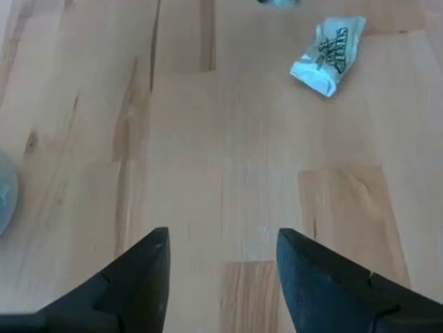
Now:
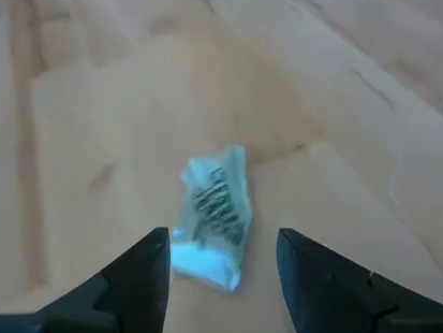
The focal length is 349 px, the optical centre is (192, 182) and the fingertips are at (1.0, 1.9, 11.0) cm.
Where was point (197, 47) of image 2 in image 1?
out of view
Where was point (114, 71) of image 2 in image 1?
out of view
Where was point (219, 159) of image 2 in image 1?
[346, 21]
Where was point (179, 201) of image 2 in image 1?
[311, 42]
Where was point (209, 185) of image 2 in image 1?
[334, 37]
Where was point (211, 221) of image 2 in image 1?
[327, 58]
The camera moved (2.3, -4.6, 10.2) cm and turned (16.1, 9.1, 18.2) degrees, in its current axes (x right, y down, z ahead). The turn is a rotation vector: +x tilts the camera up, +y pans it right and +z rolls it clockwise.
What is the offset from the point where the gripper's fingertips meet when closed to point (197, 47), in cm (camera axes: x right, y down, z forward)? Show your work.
Same point in image 1: out of view, so can't triangulate
Depth by eye ≈ 22.1 cm
Right of the camera = (x − centre x) × depth ÷ focal length = (197 − 192) × 22.1 ÷ 349 = 0.3 cm
Down from the camera = (y − centre y) × depth ÷ focal length = (47 − 182) × 22.1 ÷ 349 = -8.5 cm
From the fingertips = (right, down, depth) − fingertips = (0.3, -8.5, 22.1) − (1.0, 1.9, 11.0) = (-0.7, -10.4, 11.1) cm
Between the fingers? no
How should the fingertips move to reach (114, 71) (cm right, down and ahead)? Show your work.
Same point in image 1: out of view, so can't triangulate
Depth by eye ≈ 22.6 cm
Right of the camera = (x − centre x) × depth ÷ focal length = (114 − 192) × 22.6 ÷ 349 = -5.1 cm
Down from the camera = (y − centre y) × depth ÷ focal length = (71 − 182) × 22.6 ÷ 349 = -7.2 cm
From the fingertips = (right, down, depth) − fingertips = (-5.1, -7.2, 22.6) − (1.0, 1.9, 11.0) = (-6.1, -9.1, 11.6) cm
Between the fingers? no
